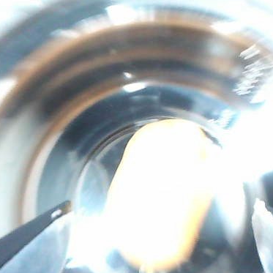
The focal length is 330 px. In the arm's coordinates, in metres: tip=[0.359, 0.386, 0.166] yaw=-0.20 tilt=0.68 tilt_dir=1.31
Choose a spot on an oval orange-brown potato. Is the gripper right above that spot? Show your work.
Oval orange-brown potato: at (158, 190)
Going straight down, the gripper lands at: (157, 220)
Gap right in the picture ≈ 0.000 m
Gap up in the picture ≈ 0.017 m
Picture right, in the arm's axes = (cos(yaw), sin(yaw)) = (cos(-0.20), sin(-0.20)) = (0.980, -0.199)
Picture up, in the arm's axes = (-sin(yaw), cos(yaw)) = (0.199, 0.980)
Move = gap right × picture right + gap up × picture up = 0.000 × (0.980, -0.199) + 0.017 × (0.199, 0.980) = (0.003, 0.017) m
Target = tip + move = (0.359, 0.386) + (0.003, 0.017) = (0.362, 0.403) m
Length of the move = √(0.003² + 0.017²) = 0.017 m
Lined up (within 0.02 m)? 0.017 < 0.02, so yes
